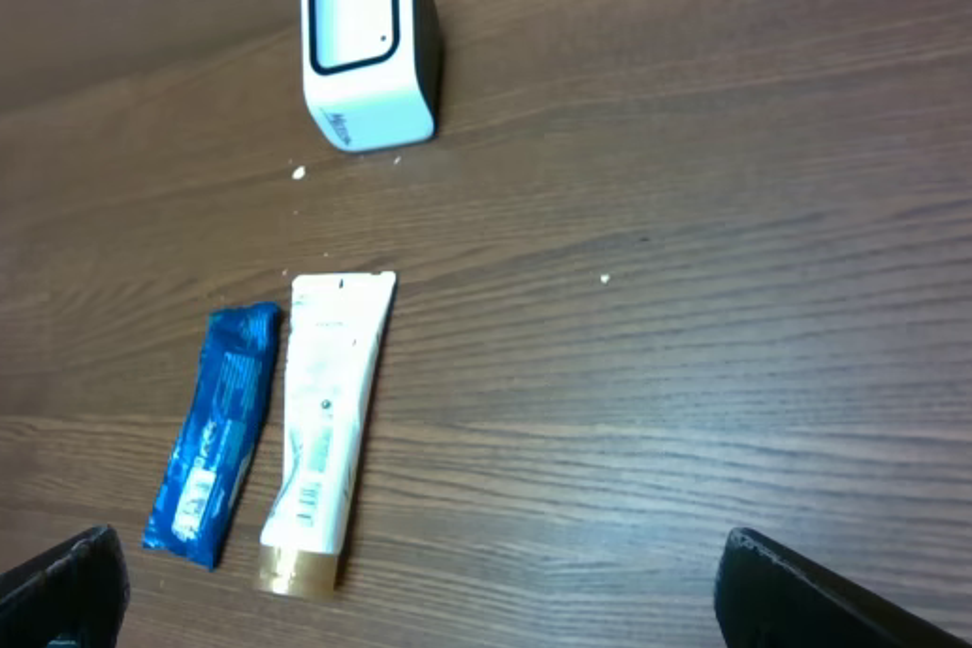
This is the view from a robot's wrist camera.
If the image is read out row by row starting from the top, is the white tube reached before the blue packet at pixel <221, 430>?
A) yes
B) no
A)
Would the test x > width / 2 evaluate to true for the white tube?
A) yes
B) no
B)
